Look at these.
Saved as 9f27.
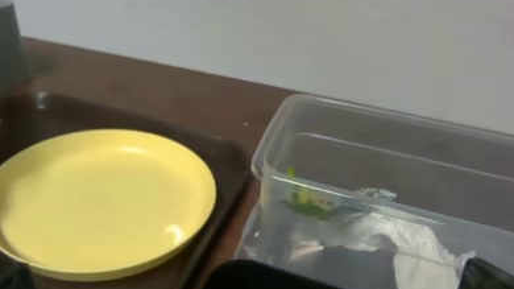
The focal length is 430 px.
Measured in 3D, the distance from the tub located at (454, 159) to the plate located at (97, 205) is 0.295 m.
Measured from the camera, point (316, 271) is 0.305 m away.
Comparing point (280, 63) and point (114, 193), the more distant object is point (280, 63).
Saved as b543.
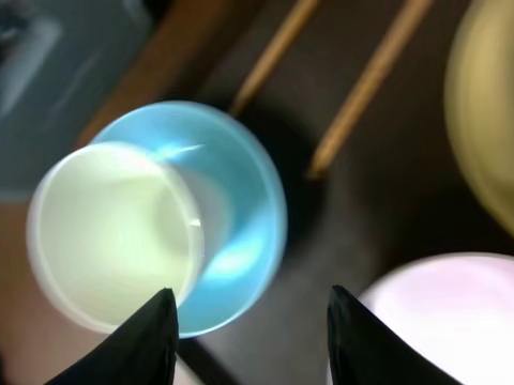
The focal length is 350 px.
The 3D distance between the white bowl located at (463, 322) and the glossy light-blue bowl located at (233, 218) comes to 0.132 m.
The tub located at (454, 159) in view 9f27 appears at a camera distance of 0.349 m.
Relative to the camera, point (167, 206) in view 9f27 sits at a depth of 0.361 m.
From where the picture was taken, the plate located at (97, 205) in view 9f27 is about 0.354 m away.
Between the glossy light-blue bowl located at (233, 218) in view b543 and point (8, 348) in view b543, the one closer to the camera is the glossy light-blue bowl located at (233, 218) in view b543.
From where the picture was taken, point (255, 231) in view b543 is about 0.198 m away.
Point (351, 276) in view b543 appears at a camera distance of 0.202 m.
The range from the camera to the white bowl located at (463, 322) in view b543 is 0.179 m.
